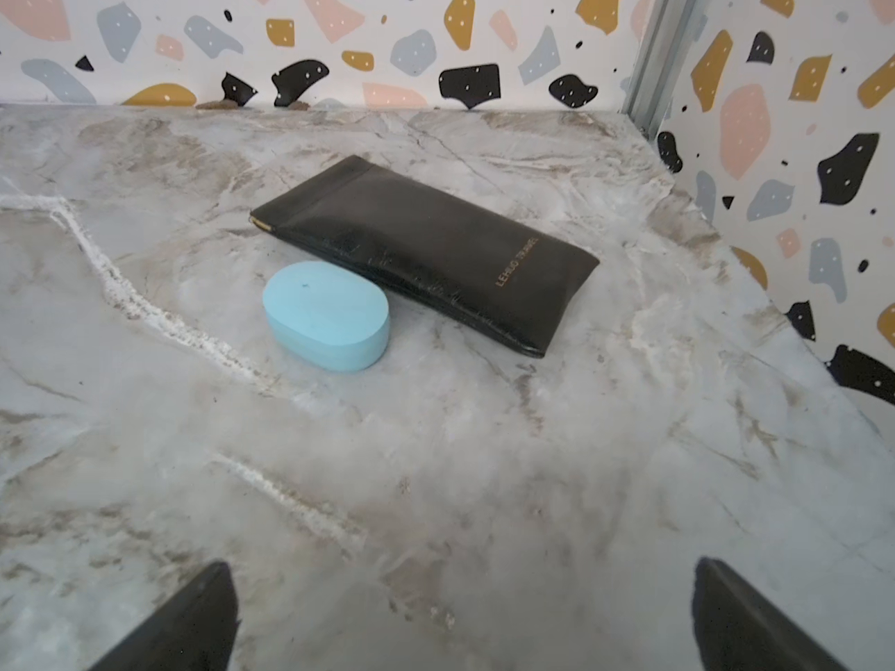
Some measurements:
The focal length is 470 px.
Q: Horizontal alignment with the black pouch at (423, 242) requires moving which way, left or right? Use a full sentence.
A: From the hand's current position, the black pouch at (423, 242) is to the left.
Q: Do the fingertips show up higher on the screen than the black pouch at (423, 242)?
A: No.
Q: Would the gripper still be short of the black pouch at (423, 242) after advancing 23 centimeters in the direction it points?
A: No
